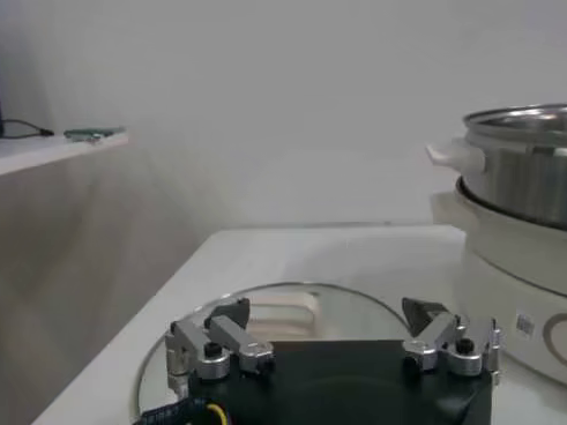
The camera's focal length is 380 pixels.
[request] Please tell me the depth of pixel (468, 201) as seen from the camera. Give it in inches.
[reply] Approximately 14.1 in.
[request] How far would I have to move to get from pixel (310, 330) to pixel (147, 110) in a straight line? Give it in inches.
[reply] My estimate is 22.0 in.
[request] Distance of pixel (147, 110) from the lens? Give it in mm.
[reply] Approximately 742 mm.
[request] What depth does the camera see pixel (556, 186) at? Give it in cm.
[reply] Looks like 26.9 cm.
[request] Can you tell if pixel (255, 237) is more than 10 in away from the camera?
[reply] Yes
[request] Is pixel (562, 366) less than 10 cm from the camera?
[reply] No
